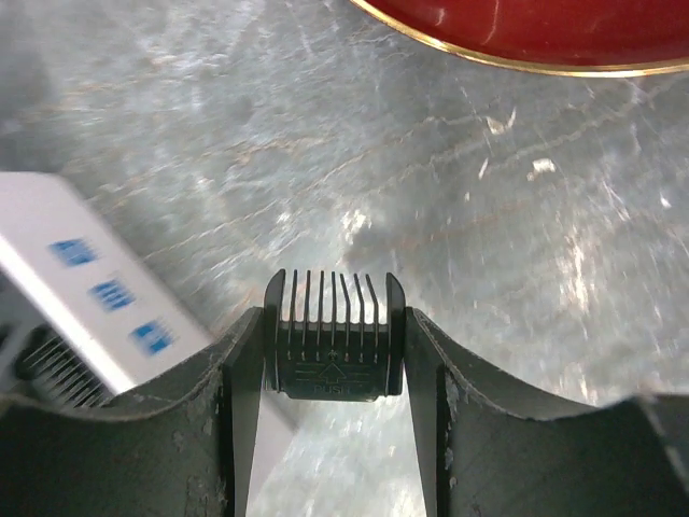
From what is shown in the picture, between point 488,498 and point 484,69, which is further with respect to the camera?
point 484,69

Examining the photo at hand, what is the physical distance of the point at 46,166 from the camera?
24.4 cm

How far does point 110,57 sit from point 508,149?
20.3 centimetres

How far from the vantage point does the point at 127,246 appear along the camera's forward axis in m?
0.238

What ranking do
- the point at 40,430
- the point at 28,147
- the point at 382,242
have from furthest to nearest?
1. the point at 28,147
2. the point at 382,242
3. the point at 40,430

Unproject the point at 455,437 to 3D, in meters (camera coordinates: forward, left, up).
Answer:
(0.077, -0.021, -0.033)

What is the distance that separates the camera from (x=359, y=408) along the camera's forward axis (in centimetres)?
21.7

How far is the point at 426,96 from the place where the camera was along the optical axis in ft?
0.582

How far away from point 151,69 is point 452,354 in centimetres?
20.5

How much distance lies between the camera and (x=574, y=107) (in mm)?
163

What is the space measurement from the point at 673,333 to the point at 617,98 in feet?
0.316

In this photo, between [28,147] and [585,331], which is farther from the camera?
[28,147]

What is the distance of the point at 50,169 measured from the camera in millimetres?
244

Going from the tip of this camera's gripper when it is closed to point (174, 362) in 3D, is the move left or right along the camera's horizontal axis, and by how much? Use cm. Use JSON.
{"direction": "left", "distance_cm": 8.0}

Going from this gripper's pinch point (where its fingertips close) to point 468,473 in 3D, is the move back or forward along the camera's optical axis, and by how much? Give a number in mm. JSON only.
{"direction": "back", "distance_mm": 79}

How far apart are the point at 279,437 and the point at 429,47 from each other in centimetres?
20.1

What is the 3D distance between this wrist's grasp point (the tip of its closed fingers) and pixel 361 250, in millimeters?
57

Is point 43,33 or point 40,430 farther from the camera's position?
point 43,33

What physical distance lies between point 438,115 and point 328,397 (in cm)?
12.2

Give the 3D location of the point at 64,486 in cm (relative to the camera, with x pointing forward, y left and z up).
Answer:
(4.0, 2.7, -2.2)

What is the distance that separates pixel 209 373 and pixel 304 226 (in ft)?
0.407

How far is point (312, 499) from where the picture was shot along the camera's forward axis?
0.238 metres

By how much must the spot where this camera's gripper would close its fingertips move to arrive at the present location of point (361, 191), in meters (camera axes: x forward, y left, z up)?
(0.045, -0.011, 0.052)

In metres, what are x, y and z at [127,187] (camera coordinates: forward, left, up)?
(0.231, 0.118, 0.039)

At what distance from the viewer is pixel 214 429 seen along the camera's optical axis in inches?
3.01

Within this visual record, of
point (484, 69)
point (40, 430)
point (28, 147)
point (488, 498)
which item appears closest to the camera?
point (40, 430)

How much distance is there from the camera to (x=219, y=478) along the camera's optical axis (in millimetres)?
79
